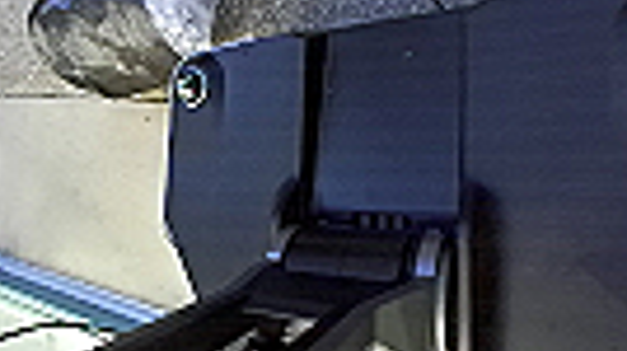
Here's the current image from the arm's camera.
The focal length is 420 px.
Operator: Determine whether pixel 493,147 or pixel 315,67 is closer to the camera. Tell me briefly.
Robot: Closer: pixel 493,147
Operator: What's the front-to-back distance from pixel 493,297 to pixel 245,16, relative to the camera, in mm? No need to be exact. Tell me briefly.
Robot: Something like 466mm.
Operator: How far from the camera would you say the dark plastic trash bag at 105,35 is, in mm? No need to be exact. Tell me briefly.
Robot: Somewhere near 764mm.
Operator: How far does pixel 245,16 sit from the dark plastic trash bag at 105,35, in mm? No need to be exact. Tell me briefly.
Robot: It comes to 259mm.
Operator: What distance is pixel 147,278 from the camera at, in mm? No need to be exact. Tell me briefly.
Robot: 1215mm or so.
